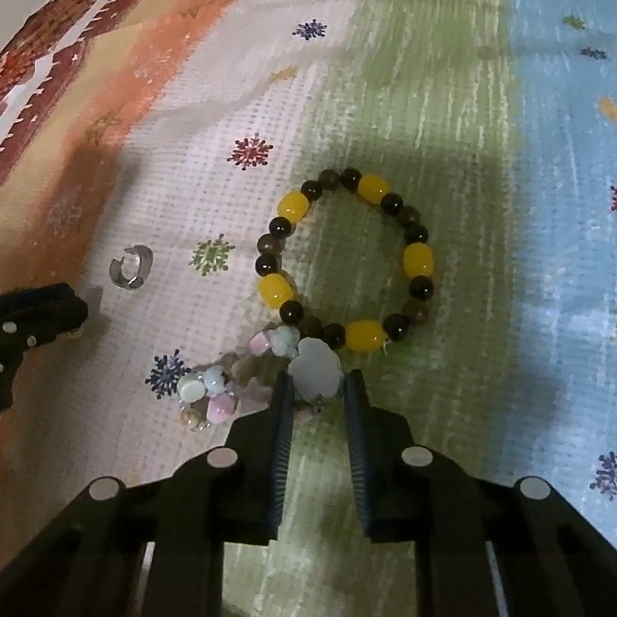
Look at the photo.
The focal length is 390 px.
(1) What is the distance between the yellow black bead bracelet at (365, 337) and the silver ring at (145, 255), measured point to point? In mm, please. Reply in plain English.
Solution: From the yellow black bead bracelet at (365, 337) to the silver ring at (145, 255) it is 118 mm.
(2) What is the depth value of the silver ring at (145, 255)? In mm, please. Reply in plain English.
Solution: Along the camera's viewing axis, the silver ring at (145, 255) is 181 mm out.
